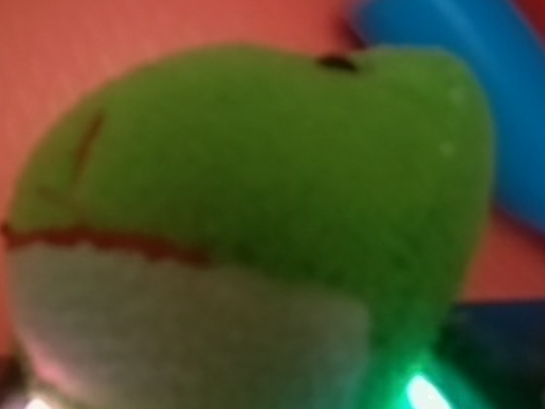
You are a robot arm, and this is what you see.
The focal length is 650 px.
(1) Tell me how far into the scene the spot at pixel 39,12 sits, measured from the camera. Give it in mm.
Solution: 162mm.
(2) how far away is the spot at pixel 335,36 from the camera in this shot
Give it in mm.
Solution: 177mm.
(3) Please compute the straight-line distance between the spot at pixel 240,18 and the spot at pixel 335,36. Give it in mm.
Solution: 27mm.
